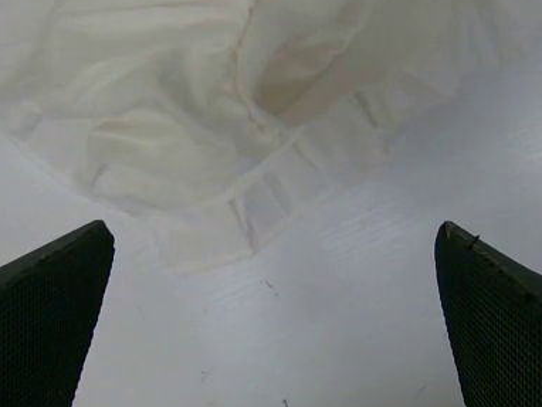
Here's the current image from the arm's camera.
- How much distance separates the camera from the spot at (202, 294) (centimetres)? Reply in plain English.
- Looking through the camera, the spot at (202, 294) is about 35.5 centimetres away.
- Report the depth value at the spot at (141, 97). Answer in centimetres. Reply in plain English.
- The distance from the camera to the spot at (141, 97) is 31.7 centimetres.
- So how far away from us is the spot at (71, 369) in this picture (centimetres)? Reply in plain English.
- The spot at (71, 369) is at a depth of 12.6 centimetres.
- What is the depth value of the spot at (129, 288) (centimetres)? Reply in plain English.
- The spot at (129, 288) lies at roughly 35.6 centimetres from the camera.
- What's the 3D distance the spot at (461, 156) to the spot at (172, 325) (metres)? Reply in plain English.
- The actual distance between the spot at (461, 156) and the spot at (172, 325) is close to 0.207 metres.
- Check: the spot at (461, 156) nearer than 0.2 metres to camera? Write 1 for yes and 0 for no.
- 0
